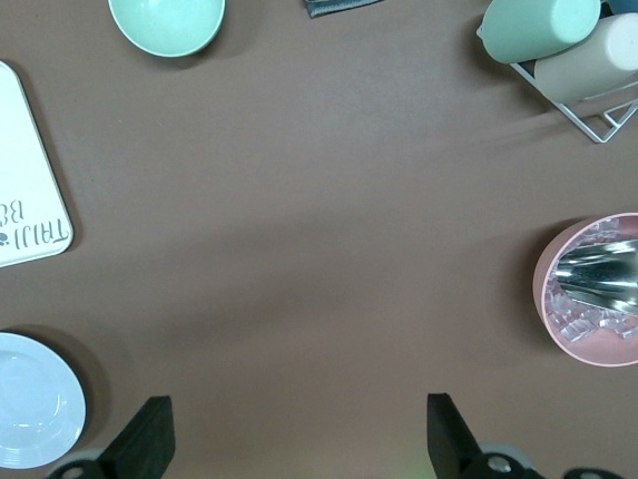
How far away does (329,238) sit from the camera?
1.981ft

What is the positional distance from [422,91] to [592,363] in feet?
1.373

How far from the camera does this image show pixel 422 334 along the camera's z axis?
0.627m

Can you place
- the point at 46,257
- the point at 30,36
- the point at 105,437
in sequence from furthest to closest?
the point at 105,437 → the point at 46,257 → the point at 30,36

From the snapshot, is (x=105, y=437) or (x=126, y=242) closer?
(x=126, y=242)

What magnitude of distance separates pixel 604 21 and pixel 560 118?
166mm

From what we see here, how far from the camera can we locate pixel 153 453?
0.132m

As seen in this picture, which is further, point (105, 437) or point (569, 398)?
point (105, 437)

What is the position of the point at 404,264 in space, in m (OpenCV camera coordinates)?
(0.121, 0.036, 0.607)

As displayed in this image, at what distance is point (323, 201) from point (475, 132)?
0.732 ft

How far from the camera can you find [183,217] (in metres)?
0.606

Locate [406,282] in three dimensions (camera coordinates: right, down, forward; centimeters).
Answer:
(12.6, 6.1, 61.2)

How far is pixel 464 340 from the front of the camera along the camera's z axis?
62.6 centimetres

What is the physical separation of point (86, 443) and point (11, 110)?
510mm

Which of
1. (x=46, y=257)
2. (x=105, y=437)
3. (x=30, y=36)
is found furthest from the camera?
(x=105, y=437)

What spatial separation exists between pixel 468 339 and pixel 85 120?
616mm

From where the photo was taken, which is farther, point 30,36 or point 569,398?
point 569,398

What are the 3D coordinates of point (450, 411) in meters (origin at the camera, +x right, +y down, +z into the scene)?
(0.041, 0.053, 0.131)

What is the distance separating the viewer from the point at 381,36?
21.61 inches

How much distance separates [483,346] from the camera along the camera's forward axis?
62.7 cm

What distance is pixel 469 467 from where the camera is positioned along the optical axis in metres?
0.107

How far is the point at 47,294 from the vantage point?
637 mm

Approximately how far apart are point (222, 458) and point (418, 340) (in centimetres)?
36.4
